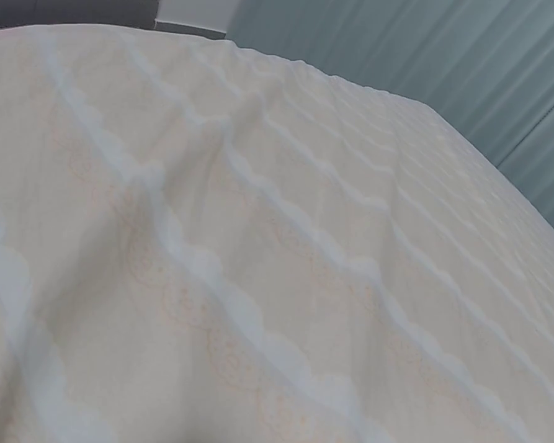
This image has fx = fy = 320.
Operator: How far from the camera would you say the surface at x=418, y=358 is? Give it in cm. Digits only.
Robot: 14.4
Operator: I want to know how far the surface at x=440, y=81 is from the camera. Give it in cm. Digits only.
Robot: 119.4
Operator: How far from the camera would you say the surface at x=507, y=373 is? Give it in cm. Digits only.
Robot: 16.2
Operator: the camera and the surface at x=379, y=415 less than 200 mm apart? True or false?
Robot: true
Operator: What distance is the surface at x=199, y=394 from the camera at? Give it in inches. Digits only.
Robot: 3.8
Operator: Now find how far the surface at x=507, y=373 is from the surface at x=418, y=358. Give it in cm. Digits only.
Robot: 8.8
